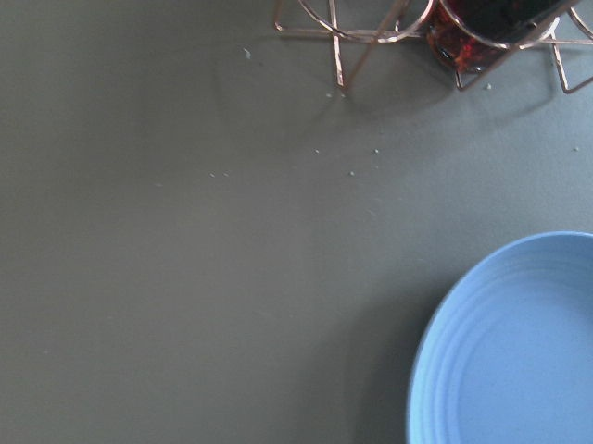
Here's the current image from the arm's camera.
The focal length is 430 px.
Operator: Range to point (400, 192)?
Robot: 0.286 metres.
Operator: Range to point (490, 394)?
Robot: 0.271 metres.
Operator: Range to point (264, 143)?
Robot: 0.274 metres.
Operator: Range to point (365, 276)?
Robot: 0.271 metres.
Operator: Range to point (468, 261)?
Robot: 0.288 metres.
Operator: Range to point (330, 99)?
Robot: 0.289 metres.
